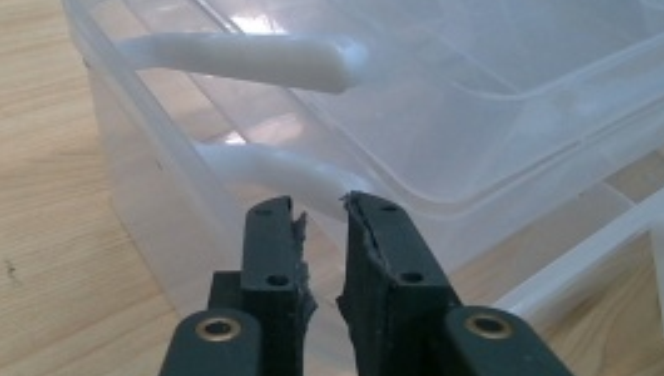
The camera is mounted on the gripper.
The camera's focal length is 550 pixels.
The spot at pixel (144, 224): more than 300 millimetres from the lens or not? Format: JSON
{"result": false}
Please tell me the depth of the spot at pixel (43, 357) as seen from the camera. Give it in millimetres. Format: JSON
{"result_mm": 190}
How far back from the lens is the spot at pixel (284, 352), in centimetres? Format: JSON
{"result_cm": 7.8}
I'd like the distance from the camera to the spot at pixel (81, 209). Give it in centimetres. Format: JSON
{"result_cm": 24.3}
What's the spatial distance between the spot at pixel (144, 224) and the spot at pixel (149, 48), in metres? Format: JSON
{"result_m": 0.075}
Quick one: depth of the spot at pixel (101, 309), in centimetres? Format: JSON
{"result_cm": 20.9}
